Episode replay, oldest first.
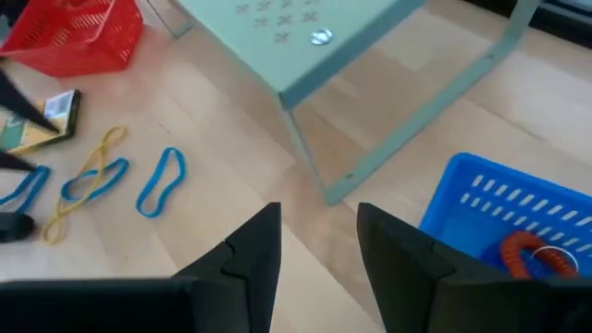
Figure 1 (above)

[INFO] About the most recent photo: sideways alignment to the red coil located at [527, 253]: right 0.142 m
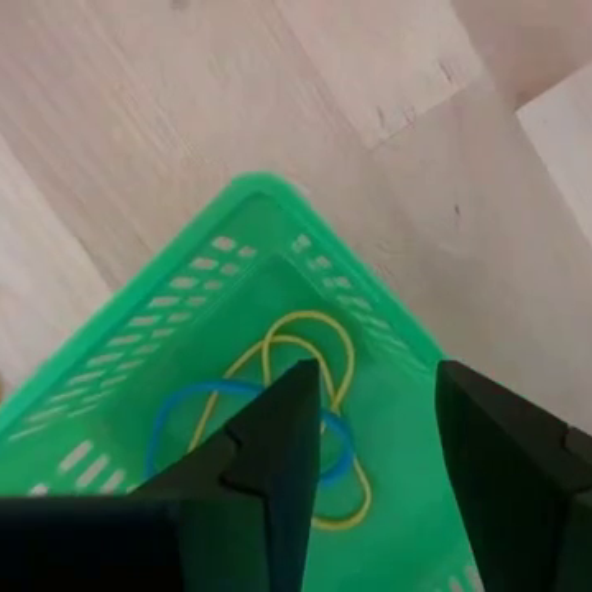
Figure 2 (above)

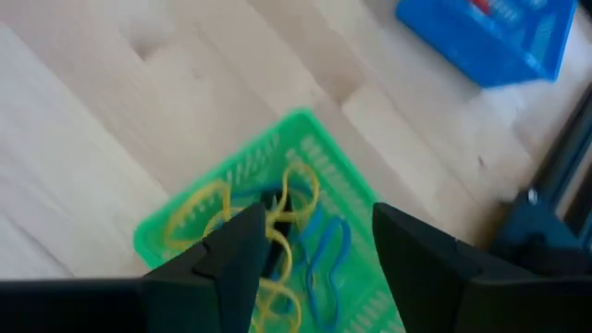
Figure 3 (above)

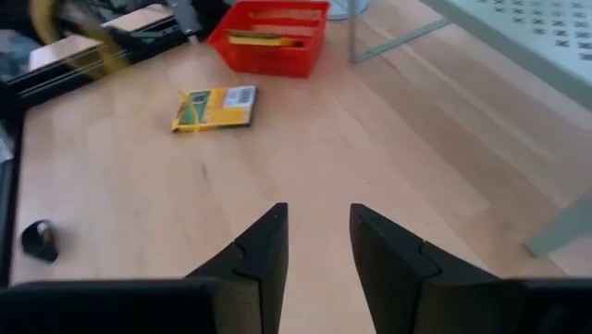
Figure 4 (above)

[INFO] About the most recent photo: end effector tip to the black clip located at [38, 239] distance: 0.376 m
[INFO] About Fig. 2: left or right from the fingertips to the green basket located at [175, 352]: left
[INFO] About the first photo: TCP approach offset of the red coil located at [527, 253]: 0.066 m
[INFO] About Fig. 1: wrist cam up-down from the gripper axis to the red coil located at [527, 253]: down 0.067 m
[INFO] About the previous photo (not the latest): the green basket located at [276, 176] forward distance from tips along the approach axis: 0.086 m
